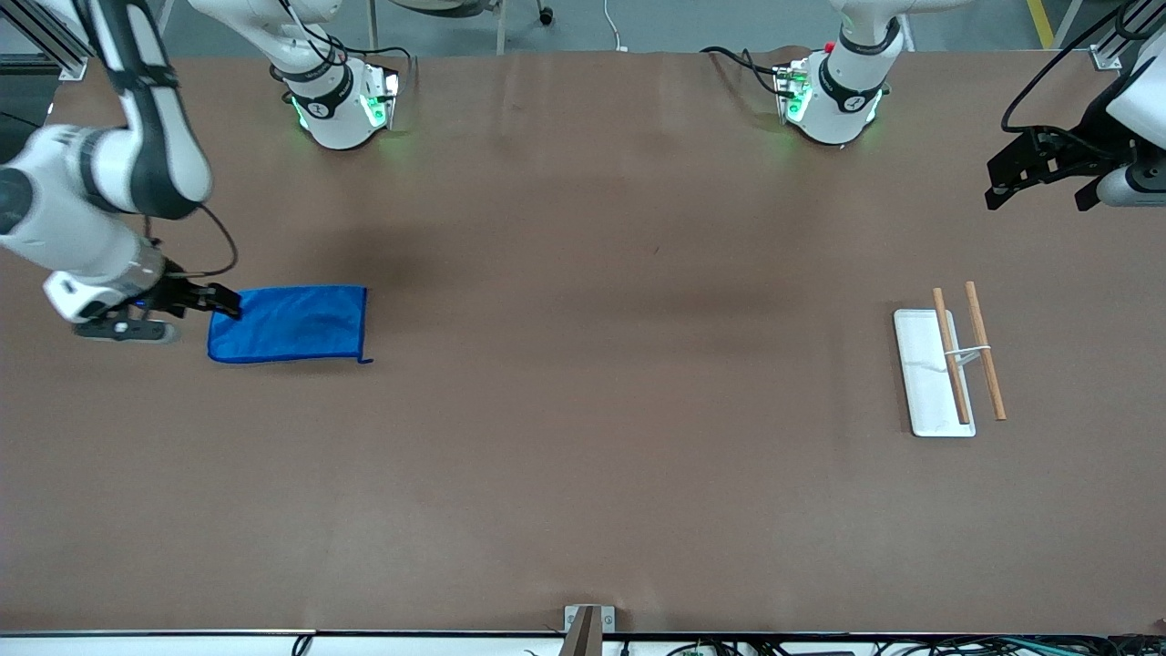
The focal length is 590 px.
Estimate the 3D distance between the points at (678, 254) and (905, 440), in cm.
53.5
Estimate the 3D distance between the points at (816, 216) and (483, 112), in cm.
75.9
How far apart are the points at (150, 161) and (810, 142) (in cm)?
117.4
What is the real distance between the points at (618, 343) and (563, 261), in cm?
20.3
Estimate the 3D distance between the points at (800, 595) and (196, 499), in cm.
104.8
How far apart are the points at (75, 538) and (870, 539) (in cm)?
136.2
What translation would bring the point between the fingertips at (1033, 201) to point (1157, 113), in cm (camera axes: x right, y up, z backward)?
-6.7, 1.9, 20.3
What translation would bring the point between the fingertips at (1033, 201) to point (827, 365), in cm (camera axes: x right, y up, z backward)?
-1.3, -20.2, -49.0
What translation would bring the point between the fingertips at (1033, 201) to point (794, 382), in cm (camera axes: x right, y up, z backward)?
-7.9, -23.2, -47.9
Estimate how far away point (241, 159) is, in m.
1.306
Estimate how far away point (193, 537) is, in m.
1.025
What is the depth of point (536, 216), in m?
1.236
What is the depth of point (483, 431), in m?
1.082
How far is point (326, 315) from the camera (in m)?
1.162
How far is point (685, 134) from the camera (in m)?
1.301
